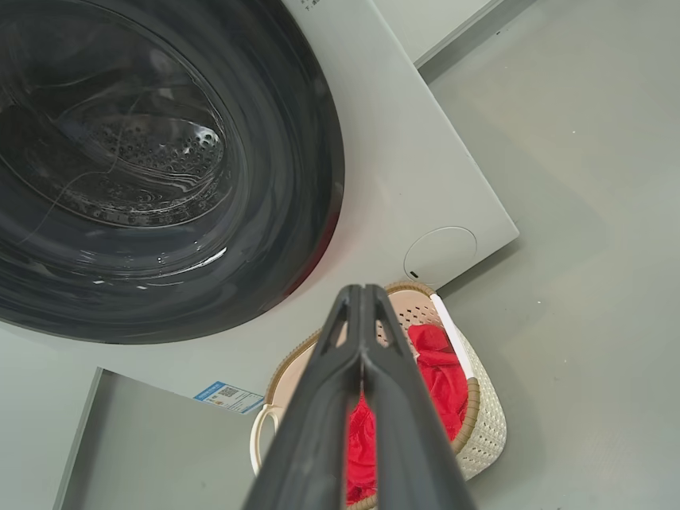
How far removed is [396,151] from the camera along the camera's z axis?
18.01 inches

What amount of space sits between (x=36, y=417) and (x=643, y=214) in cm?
138.9

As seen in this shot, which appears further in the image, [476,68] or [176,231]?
[476,68]

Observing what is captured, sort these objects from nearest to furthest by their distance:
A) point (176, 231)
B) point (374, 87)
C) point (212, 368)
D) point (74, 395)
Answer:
point (374, 87)
point (176, 231)
point (212, 368)
point (74, 395)

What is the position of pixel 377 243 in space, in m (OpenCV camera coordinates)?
(0.053, -0.015, 0.533)

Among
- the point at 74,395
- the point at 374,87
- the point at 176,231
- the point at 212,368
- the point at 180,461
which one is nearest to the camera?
the point at 374,87

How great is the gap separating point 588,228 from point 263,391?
1.992 ft

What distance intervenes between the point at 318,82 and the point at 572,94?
56.3 cm

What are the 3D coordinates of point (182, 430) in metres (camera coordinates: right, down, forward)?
(-0.362, 0.408, 0.903)

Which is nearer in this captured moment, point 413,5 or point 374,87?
point 374,87

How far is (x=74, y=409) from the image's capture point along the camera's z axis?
3.585 feet

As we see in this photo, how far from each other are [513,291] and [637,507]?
30.3cm

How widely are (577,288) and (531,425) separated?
0.634ft

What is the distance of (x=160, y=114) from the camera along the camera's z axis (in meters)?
0.453

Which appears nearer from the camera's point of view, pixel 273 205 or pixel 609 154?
pixel 273 205

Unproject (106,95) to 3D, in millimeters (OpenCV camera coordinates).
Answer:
(-240, -165, 438)

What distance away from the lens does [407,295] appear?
1.619 feet

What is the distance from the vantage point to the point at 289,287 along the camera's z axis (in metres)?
0.513

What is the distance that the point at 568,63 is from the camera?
750mm

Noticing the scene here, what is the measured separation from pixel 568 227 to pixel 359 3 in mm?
415

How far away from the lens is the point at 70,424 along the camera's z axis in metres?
1.067

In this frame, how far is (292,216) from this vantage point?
463 millimetres

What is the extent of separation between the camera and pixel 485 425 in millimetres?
378
